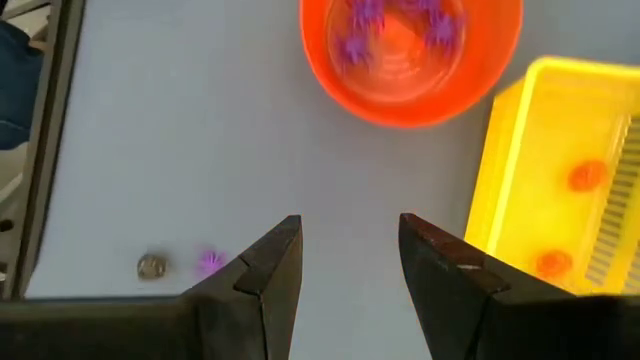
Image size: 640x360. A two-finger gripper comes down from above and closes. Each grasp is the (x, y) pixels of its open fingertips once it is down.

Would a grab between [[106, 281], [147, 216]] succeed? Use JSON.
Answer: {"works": false, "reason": "misses"}

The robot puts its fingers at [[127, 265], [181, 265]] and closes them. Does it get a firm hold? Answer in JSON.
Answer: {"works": true}

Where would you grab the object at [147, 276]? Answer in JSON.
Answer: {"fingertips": [[134, 243], [172, 285]]}

